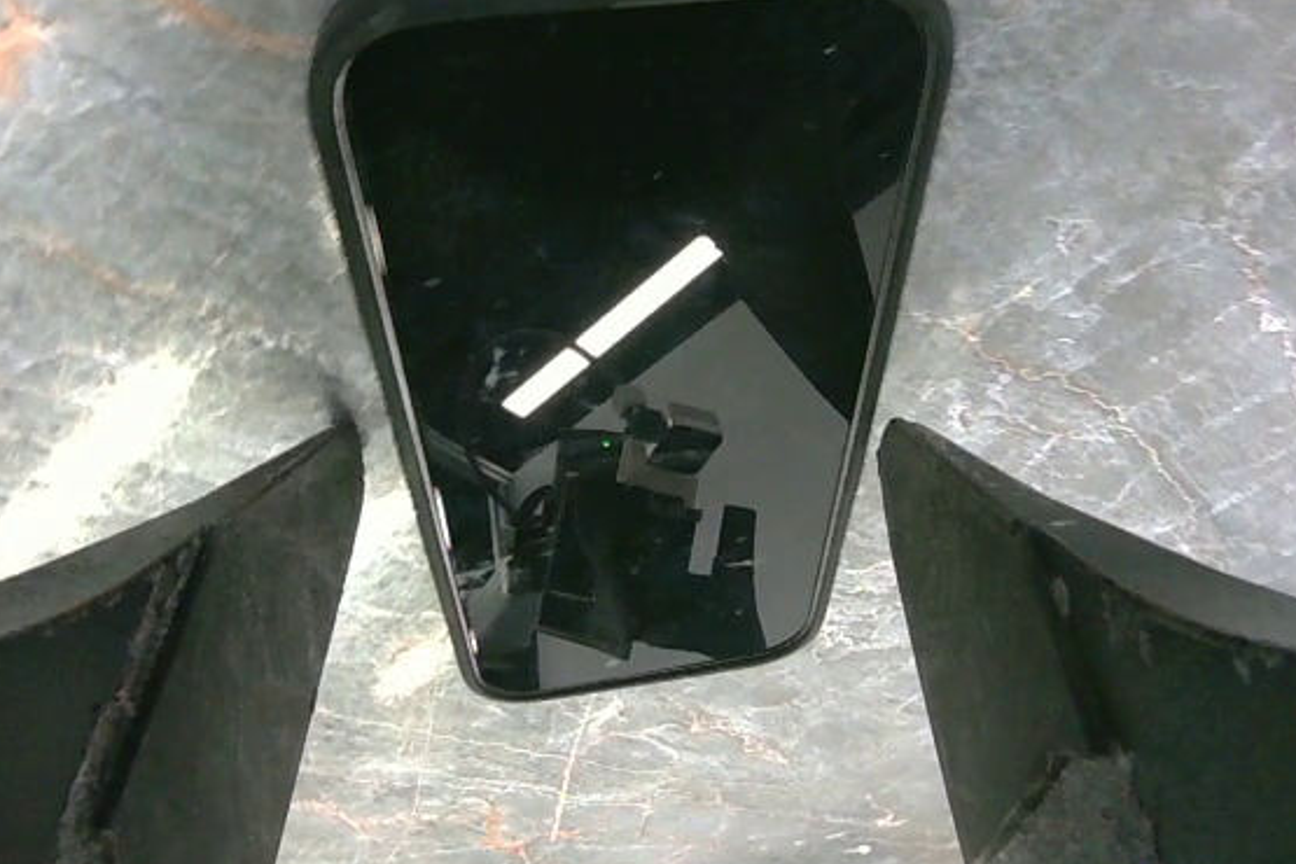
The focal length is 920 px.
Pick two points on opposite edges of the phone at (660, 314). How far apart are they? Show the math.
True span ≈ 7.6 cm
Endpoints: (371, 340), (896, 294)
Span in the image = √((896 − 371)² + (340 − 294)²) = 527 px
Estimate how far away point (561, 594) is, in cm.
17.0
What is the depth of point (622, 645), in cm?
18.5
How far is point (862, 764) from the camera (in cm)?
27.5
